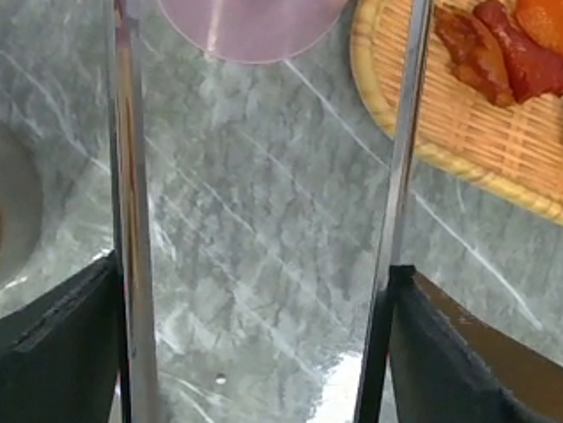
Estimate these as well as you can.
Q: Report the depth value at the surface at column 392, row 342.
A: 14.2cm
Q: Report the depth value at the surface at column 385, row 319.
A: 13.7cm
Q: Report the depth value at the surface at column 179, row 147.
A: 35.4cm
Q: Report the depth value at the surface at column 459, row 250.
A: 37.1cm
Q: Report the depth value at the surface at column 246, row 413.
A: 36.0cm
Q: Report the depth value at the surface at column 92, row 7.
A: 34.9cm
